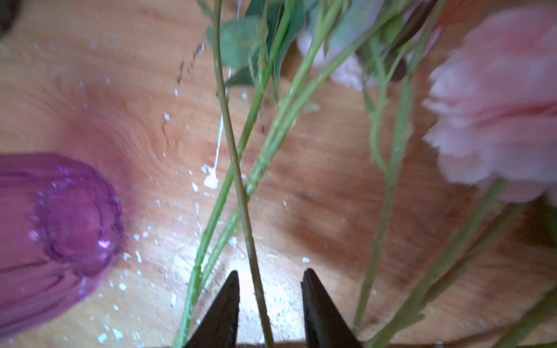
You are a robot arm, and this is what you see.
How far is the pink bloom near <492, 99> in front of your fingers, counting only the gripper's forward direction? I need it in centimeters. Just the number. 0.6
Are the gripper and the pink bloom near <492, 99> aligned to within 4.9 cm? no
The green stem near <412, 306> closer than 5.6 cm to the fingertips? no
